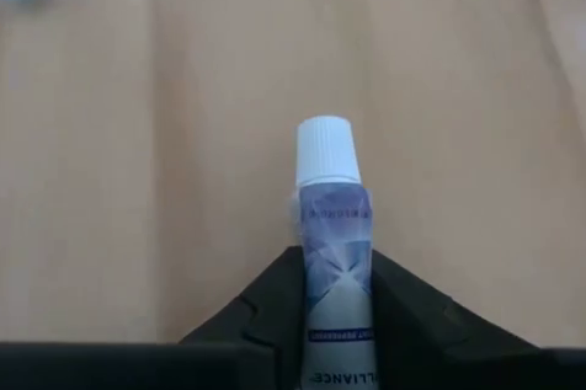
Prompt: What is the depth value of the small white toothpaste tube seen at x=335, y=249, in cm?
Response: Approx. 9 centimetres.

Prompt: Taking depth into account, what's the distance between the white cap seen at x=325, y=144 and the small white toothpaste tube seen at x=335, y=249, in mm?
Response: Approx. 26 millimetres.

